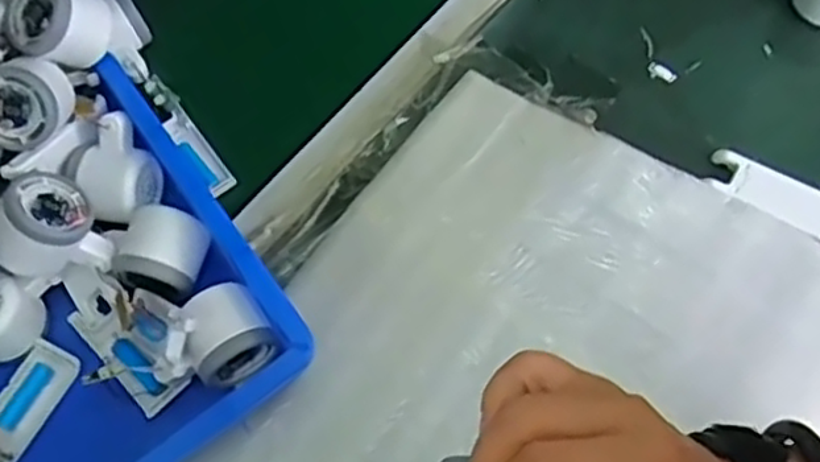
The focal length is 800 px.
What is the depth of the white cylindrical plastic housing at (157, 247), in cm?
59.0
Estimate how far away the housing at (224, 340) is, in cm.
56.0
